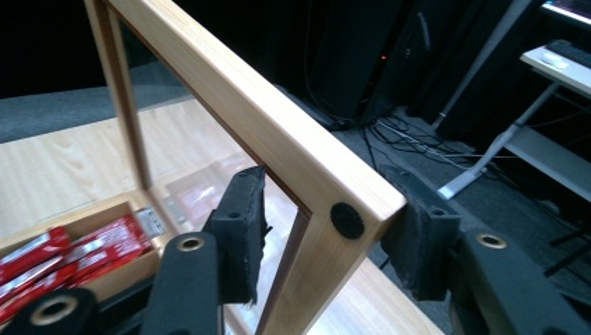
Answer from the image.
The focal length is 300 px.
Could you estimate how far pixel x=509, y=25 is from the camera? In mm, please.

About 1535 mm

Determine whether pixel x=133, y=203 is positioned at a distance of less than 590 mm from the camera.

Yep

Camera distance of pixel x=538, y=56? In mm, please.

About 1225 mm

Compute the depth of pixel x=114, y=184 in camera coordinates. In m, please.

About 0.409 m

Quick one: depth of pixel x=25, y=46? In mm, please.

About 1148 mm

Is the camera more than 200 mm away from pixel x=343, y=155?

Nope

